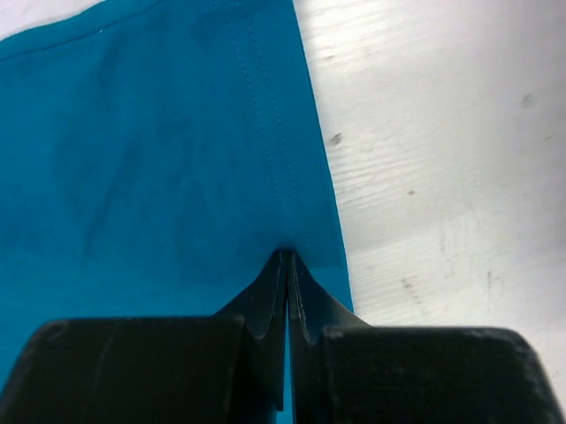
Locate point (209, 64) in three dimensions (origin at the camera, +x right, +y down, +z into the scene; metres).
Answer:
(-0.027, -0.051, 0.115)

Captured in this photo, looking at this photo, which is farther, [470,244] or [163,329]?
[470,244]

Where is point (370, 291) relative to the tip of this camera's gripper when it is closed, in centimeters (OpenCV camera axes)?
(3.9, 1.7, 1.4)

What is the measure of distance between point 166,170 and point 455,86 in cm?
11.0

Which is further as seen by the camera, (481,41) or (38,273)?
(38,273)

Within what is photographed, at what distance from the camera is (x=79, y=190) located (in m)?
0.129

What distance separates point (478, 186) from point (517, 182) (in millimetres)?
18

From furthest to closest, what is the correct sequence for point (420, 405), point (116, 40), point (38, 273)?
1. point (38, 273)
2. point (116, 40)
3. point (420, 405)

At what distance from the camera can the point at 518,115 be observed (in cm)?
13.2

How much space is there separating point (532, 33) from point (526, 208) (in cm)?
7.1

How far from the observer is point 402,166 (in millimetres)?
136

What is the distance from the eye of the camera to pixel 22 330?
0.155 metres

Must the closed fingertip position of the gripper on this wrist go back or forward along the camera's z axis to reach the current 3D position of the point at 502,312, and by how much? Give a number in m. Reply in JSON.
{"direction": "forward", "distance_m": 0.030}

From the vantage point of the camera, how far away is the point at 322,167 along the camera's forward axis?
13.2 centimetres

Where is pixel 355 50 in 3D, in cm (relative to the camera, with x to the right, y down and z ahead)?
(2.2, -5.6, 11.6)

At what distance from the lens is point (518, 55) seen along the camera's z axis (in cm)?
12.2

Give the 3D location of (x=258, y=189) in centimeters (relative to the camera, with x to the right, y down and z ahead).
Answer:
(-1.2, -1.1, 13.4)

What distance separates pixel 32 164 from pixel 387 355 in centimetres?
14.2

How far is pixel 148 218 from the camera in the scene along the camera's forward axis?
137 millimetres

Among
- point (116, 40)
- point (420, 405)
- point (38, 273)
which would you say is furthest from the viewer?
point (38, 273)

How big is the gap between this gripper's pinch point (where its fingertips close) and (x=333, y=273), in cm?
2.2

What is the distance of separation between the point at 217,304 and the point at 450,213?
0.110 meters

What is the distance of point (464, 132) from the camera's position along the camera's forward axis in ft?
0.435

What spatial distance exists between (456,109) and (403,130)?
0.021m

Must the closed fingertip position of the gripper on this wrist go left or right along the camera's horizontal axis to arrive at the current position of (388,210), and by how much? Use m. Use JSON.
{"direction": "right", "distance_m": 0.042}

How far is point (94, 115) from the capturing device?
0.390 ft
